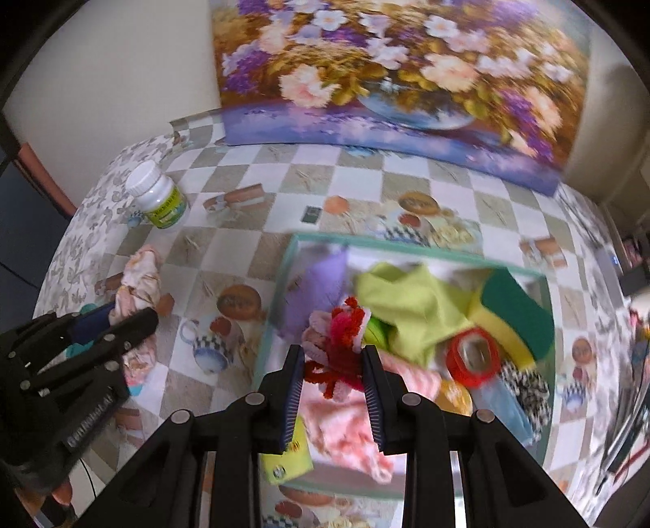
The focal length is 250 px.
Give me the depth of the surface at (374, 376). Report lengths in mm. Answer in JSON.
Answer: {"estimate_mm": 93}
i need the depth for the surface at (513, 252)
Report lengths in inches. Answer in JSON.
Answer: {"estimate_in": 9.9}
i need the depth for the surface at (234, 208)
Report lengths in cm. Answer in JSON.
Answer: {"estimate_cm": 30.6}
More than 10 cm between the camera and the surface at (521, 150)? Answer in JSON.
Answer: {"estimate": true}
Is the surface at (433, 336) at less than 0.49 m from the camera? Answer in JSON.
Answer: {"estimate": true}
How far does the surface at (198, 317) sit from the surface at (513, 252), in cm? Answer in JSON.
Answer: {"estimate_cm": 38.6}
